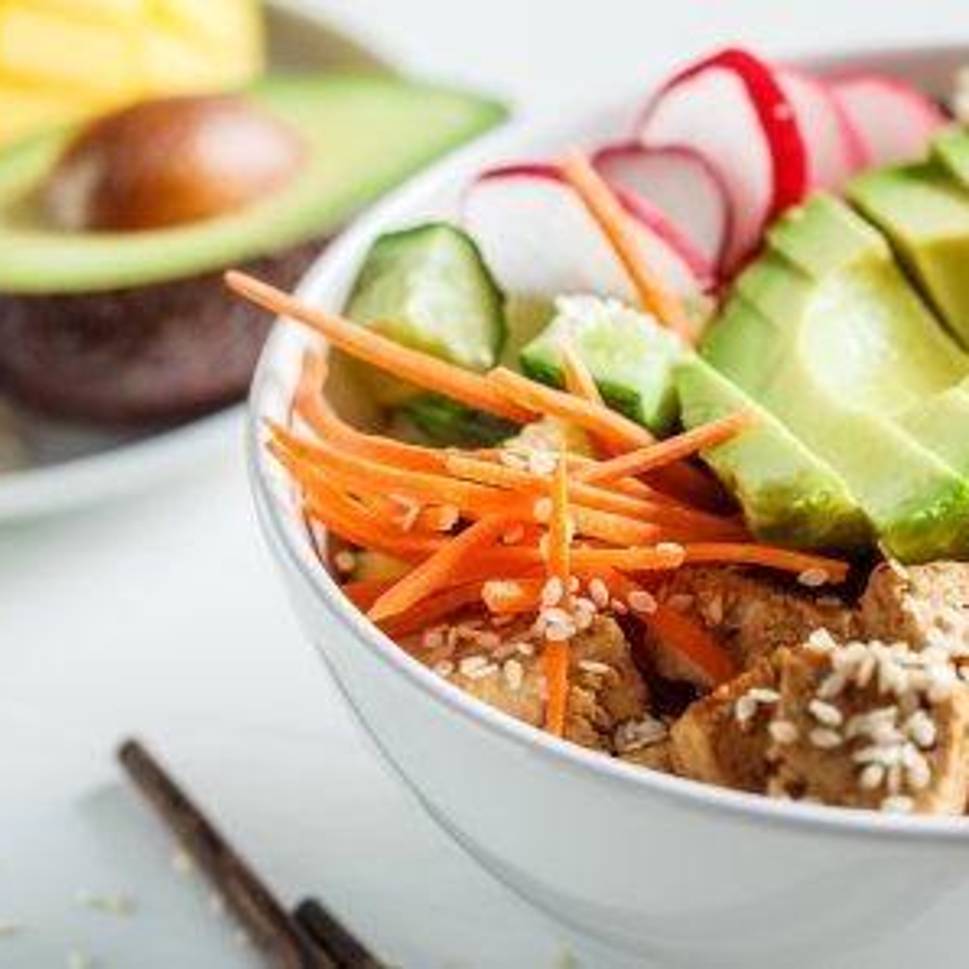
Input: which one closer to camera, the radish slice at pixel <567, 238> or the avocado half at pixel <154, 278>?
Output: the radish slice
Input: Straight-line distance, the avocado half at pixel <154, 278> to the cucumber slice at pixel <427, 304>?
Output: 10.4 centimeters
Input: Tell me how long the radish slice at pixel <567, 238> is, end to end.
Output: 3.8 centimeters
